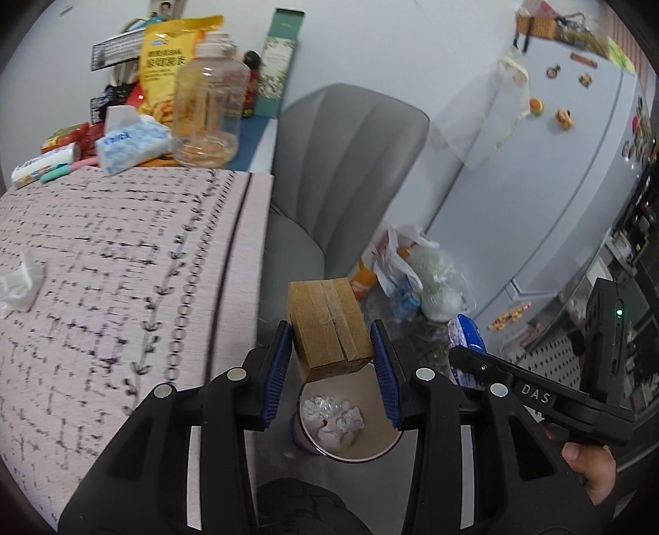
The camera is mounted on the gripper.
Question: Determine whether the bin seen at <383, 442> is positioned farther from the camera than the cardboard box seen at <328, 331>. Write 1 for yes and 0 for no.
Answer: 1

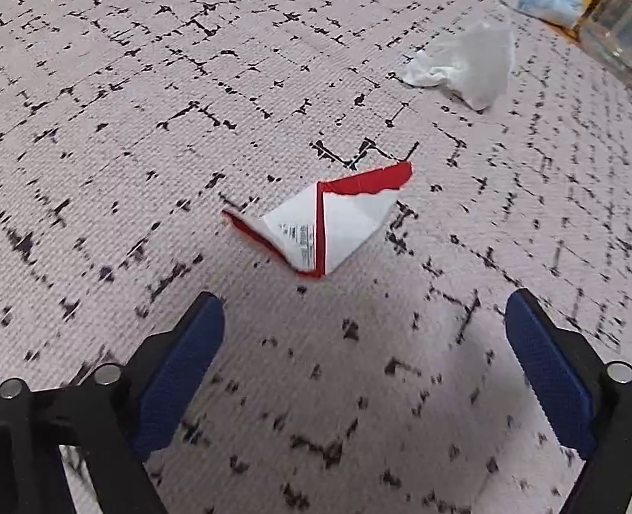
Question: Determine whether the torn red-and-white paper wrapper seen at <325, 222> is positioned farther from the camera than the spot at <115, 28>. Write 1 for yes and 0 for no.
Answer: 0

